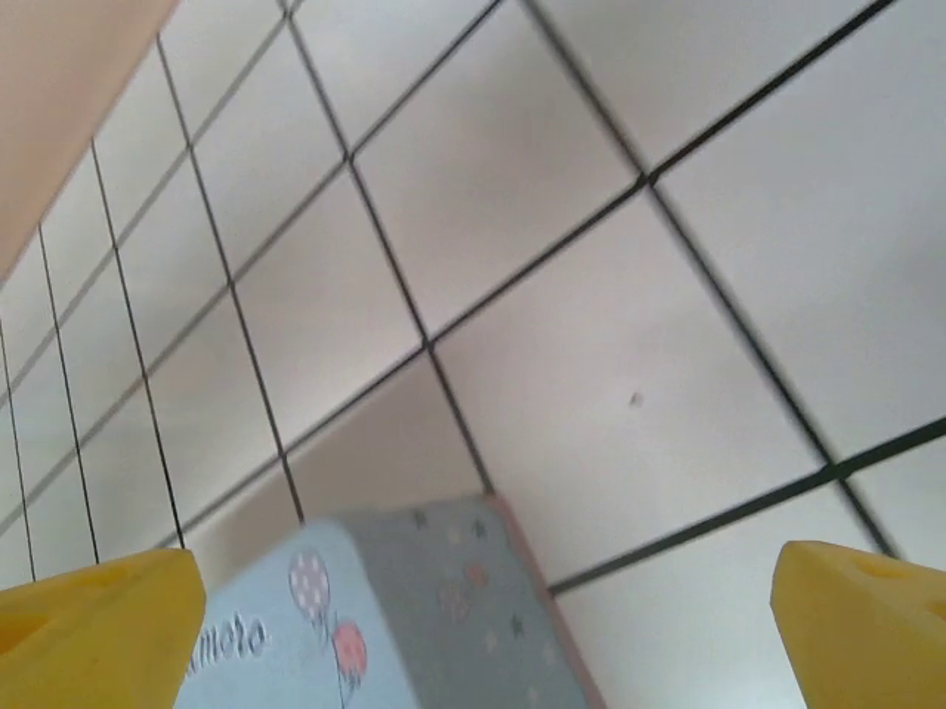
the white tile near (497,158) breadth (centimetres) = 9.1
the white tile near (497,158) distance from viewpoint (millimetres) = 217
